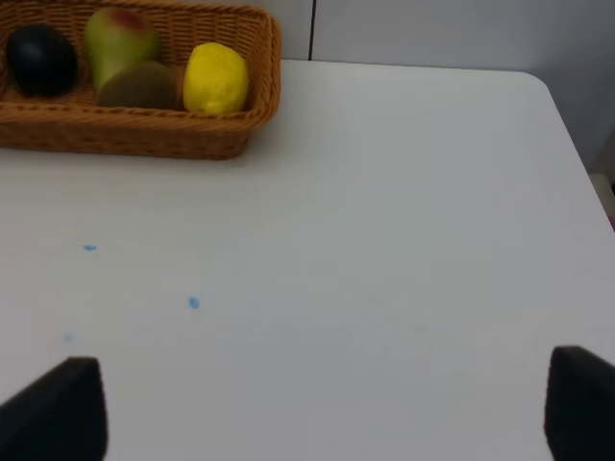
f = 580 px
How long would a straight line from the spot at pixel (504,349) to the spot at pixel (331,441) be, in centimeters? 15.1 centimeters
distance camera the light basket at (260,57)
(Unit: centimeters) 57.6 centimeters
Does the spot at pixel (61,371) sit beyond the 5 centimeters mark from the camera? Yes
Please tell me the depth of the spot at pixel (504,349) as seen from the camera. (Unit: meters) 0.434 meters
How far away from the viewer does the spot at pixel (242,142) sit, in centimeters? 52.3 centimeters
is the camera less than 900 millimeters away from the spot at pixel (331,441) Yes
